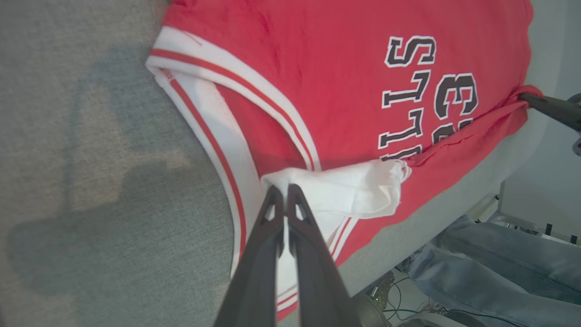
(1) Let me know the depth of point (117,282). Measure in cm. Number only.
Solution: 12.2
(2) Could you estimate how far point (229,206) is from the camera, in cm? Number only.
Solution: 14.8
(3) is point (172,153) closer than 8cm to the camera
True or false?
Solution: false
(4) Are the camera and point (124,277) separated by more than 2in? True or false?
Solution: true
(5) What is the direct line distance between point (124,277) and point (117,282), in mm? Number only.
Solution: 4
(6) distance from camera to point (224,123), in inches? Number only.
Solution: 5.0
